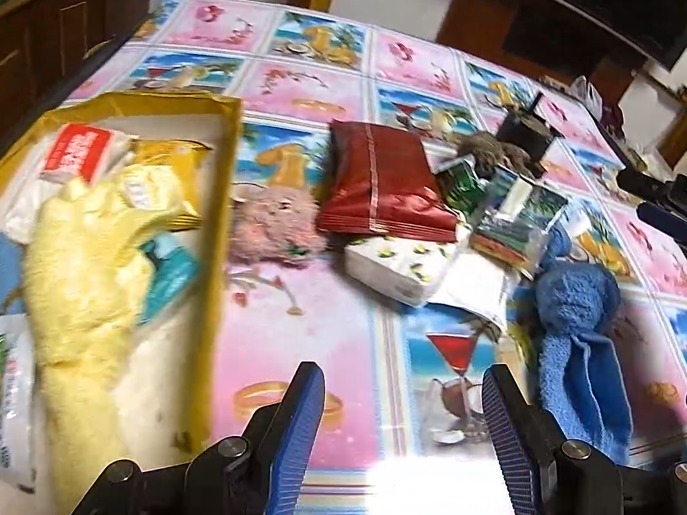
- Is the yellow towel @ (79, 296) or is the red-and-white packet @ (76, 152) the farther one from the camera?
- the red-and-white packet
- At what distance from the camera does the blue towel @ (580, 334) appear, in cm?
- about 23.3cm
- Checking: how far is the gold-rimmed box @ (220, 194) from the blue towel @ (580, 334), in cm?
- about 23.1cm
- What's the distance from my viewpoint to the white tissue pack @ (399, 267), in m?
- about 0.220m
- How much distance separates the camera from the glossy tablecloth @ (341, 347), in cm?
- about 20.8cm
